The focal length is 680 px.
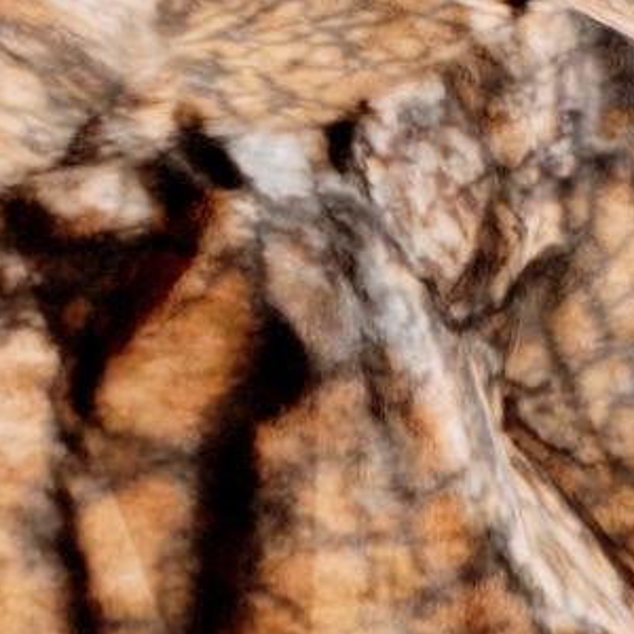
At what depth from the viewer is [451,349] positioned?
3989mm

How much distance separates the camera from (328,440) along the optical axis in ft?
11.7

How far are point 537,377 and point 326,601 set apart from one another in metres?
2.26

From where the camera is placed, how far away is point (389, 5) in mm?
4756

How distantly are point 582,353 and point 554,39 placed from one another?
238 centimetres

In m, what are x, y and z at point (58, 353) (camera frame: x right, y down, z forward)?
(-1.39, 0.19, 3.98)

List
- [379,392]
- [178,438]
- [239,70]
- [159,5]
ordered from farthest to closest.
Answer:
1. [159,5]
2. [239,70]
3. [178,438]
4. [379,392]

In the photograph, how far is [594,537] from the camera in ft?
15.4

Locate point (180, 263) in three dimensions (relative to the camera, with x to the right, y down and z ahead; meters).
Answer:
(-0.69, -0.30, 3.68)

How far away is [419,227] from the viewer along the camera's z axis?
4.12 m

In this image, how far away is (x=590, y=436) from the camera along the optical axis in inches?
192

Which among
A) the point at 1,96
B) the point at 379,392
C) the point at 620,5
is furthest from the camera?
the point at 620,5

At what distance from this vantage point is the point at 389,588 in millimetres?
3774

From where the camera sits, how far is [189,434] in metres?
3.81

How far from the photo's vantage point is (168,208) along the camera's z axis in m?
3.85

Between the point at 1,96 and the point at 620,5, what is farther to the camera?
the point at 620,5

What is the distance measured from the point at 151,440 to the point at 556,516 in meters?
2.81

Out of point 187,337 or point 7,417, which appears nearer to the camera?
point 187,337

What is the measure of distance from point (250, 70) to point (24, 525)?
10.00ft

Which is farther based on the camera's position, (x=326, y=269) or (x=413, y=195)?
(x=413, y=195)

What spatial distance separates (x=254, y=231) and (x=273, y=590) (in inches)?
76.5

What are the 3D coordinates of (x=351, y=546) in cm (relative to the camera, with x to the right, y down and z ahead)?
(21, 121, 370)

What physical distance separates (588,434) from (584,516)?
0.58 meters
